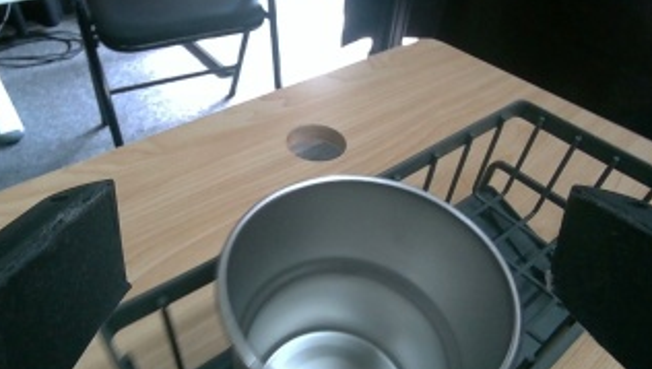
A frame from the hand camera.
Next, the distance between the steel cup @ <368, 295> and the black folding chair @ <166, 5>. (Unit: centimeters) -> approx. 97.6 centimeters
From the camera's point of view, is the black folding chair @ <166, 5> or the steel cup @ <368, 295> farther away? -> the black folding chair
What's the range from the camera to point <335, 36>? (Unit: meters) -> approx. 1.903 meters
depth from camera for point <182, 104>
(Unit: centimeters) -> approx. 142.2 centimeters
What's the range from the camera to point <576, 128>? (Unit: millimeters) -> approx. 232 millimeters
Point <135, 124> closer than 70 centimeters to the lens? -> no
